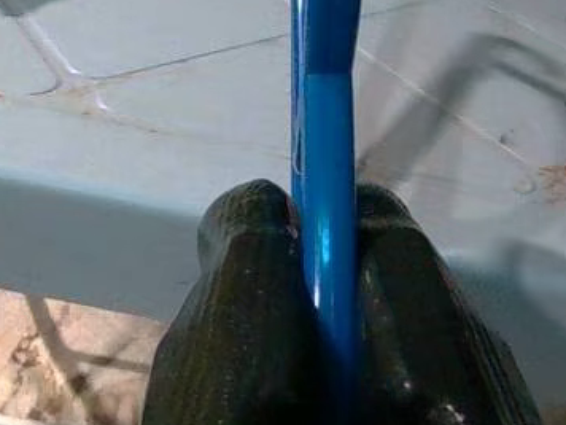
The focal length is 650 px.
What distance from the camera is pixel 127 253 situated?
0.150 meters

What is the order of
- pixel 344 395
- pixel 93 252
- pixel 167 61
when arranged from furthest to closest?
pixel 167 61, pixel 93 252, pixel 344 395

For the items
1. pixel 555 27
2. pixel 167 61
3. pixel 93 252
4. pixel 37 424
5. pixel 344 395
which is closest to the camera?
pixel 344 395

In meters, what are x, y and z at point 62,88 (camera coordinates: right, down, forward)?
(-0.062, -0.035, 0.178)

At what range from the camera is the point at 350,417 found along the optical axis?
6.7cm

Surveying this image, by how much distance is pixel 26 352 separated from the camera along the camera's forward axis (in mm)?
953

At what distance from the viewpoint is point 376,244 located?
75 mm

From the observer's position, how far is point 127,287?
0.154 metres

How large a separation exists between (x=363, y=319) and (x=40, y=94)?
13.6cm

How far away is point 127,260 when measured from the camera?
151 millimetres

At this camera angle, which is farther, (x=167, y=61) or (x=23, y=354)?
(x=23, y=354)

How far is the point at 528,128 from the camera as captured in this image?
0.225m

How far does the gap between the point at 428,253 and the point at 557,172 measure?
0.147 m

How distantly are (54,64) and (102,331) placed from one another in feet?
2.882

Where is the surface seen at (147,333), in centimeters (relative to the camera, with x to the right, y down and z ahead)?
(-21.8, 19.2, 102.2)

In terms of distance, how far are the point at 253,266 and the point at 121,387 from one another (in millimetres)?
929

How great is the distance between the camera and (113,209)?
0.146 metres

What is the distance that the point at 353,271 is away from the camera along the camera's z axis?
0.072 m

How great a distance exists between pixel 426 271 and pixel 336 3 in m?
0.034

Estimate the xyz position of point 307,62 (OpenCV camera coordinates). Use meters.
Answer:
(0.003, -0.019, 0.084)

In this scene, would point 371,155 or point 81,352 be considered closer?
point 371,155

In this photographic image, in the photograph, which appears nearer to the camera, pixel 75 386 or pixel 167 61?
pixel 167 61

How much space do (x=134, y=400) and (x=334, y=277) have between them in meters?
0.917
